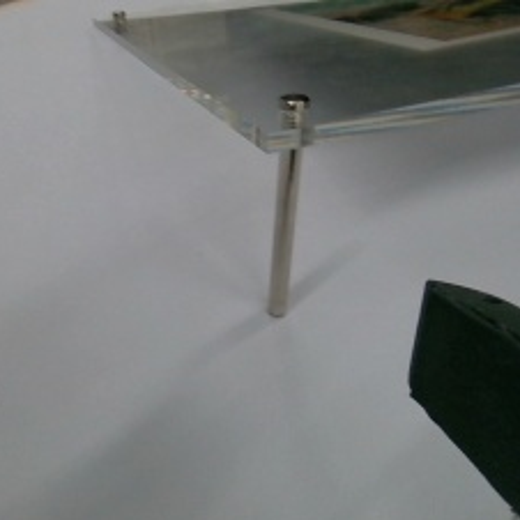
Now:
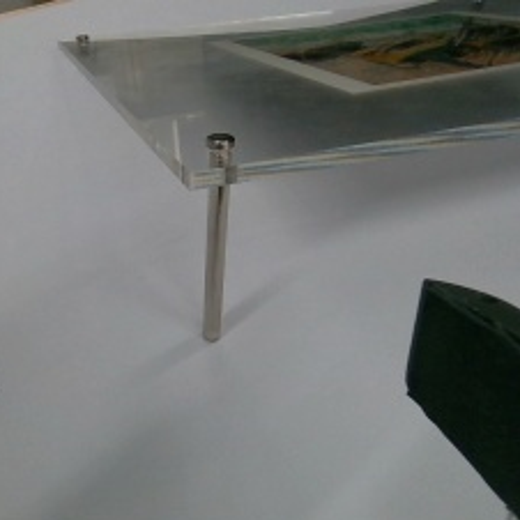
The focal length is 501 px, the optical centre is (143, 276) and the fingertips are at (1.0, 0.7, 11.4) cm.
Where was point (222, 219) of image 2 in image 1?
[293, 187]
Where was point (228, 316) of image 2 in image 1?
[295, 290]
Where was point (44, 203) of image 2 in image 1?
[90, 184]
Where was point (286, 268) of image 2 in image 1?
[353, 238]
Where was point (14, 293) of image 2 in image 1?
[57, 276]
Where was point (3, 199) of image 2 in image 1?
[44, 181]
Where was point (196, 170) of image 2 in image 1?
[270, 133]
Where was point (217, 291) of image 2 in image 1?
[285, 263]
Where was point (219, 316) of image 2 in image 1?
[286, 290]
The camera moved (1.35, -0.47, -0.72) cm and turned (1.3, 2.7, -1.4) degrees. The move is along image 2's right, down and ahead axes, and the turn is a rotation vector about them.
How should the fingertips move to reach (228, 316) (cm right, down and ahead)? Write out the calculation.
Match in image 1: (295, 290)
Lens distortion: small
Corrected for the turn = (295, 290) rotated by (-1.3, -2.7, 1.4) degrees = (269, 305)
Disparity in x = 269 − 228 = 41 px
Pixels from centre = 269 − 143 = 126 px
Depth = (focal length × move right − pixels from centre × move ahead) / disparity = (501 × 1.35 − 126 × (-0.72)) / 41 = (676.35 − (-90.72)) / 41 = 767.07 / 41 = 18.7 cm
Right of the camera = (x − centre x) × depth / focal length = (228 − 143) × 18.7 / 501 = 3.2 cm
Down from the camera = (y − centre y) × depth / focal length = (316 − 276) × 18.7 / 501 = 1.5 cm
From the fingertips = (right, down, depth) − fingertips = (3.2, 1.5, 18.7) − (1.0, 0.7, 11.4) = (2.2, 0.8, 7.3) cm
Would the fingertips close on that exact spot? no
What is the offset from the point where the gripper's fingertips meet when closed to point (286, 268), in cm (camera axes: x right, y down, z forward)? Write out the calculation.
Match in image 1: (353, 238)
Lens distortion: small
Corrected for the turn = (353, 238) rotated by (-1.3, -2.7, 1.4) degrees = (326, 255)
Disparity in x = 326 − 286 = 40 px
Pixels from centre = 326 − 143 = 183 px
Depth = (focal length × move right − pixels from centre × move ahead) / disparity = (501 × 1.35 − 183 × (-0.72)) / 40 = (676.35 − (-131.76)) / 40 = 808.11 / 40 = 20.2 cm
Right of the camera = (x − centre x) × depth / focal length = (286 − 143) × 20.2 / 501 = 5.8 cm
Down from the camera = (y − centre y) × depth / focal length = (268 − 276) × 20.2 / 501 = -0.3 cm
From the fingertips = (right, down, depth) − fingertips = (5.8, -0.3, 20.2) − (1.0, 0.7, 11.4) = (4.8, -1.0, 8.8) cm
Would the fingertips close on that exact spot? no
